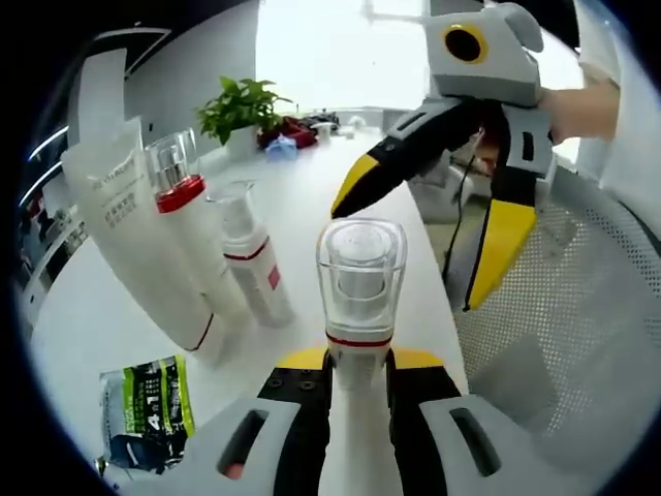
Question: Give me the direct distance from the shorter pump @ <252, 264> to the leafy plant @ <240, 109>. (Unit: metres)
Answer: 0.770 meters

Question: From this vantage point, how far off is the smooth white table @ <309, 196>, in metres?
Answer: 0.393 meters

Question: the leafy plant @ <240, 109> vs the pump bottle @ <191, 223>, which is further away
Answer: the leafy plant

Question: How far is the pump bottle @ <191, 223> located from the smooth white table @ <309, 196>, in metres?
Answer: 0.293 meters

